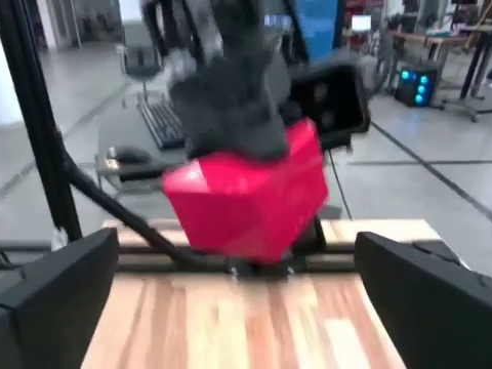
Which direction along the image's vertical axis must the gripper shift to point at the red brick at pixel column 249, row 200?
up
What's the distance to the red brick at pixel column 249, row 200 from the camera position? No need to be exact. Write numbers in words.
four inches
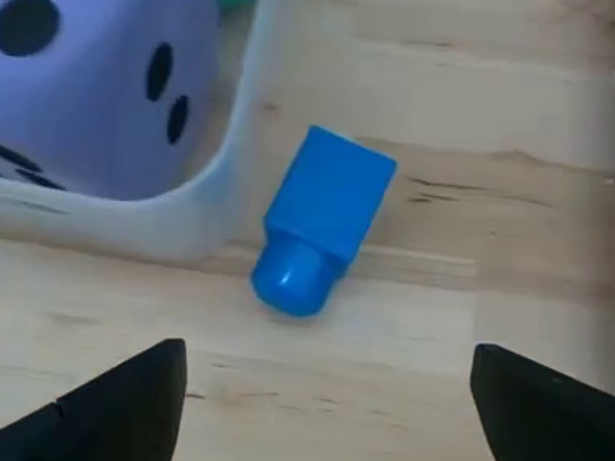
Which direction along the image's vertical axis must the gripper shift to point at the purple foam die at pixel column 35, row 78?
up
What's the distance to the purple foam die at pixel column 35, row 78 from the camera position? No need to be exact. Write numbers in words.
five inches
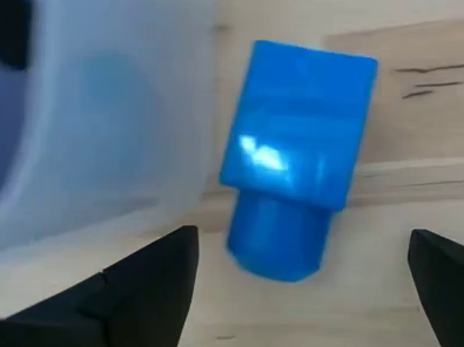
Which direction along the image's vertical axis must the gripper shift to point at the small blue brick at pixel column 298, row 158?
up
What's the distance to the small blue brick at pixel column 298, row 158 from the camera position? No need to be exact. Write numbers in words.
four inches
